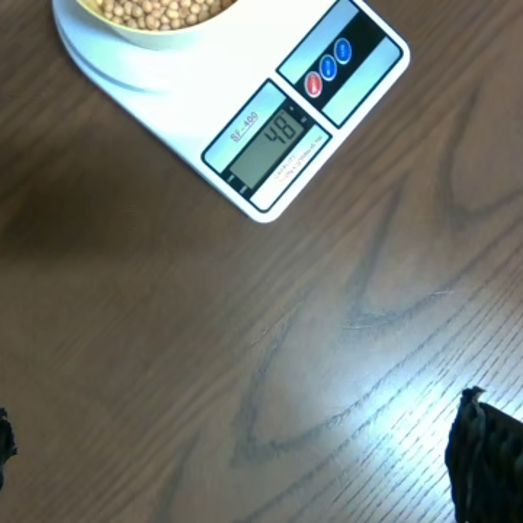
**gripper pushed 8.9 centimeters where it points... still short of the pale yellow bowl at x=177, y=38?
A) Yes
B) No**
A

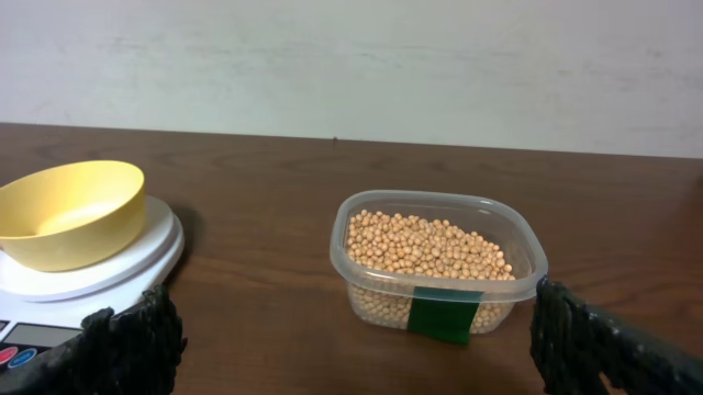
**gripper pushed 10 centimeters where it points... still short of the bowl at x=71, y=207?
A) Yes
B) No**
A

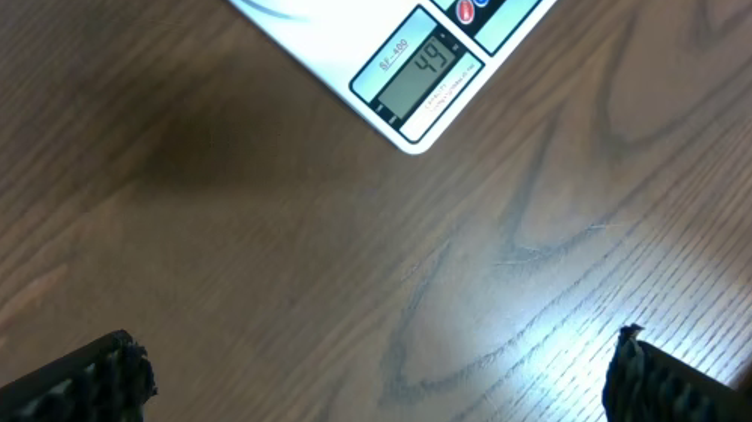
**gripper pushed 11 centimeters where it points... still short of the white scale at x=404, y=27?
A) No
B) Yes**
B

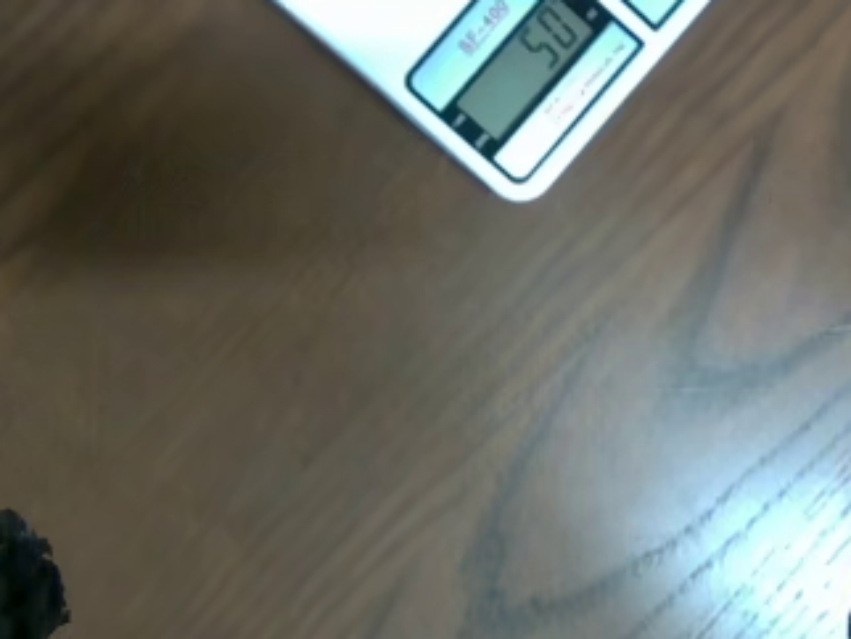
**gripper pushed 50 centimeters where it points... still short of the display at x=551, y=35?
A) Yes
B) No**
B

